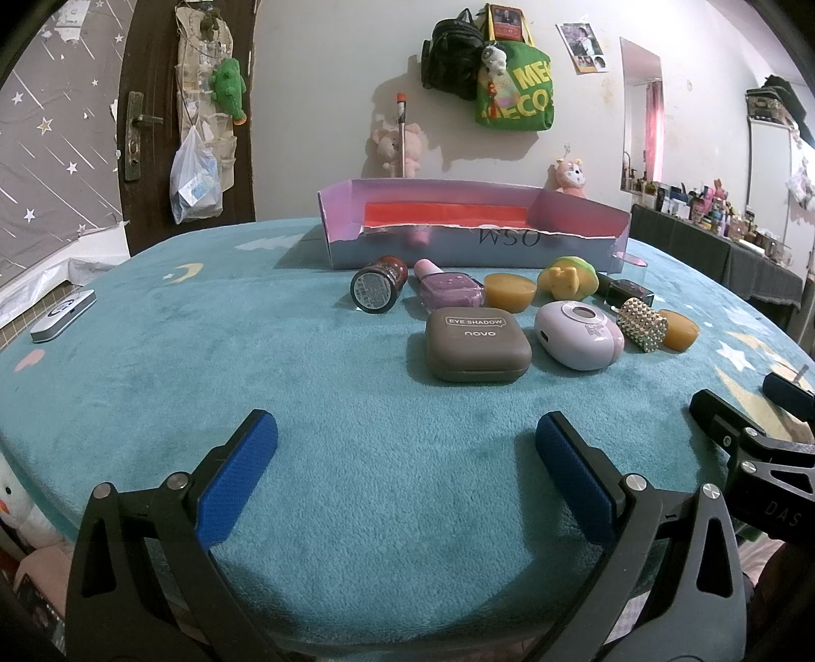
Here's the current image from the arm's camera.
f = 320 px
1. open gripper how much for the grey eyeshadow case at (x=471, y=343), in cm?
4.8
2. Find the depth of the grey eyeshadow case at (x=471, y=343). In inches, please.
5.4
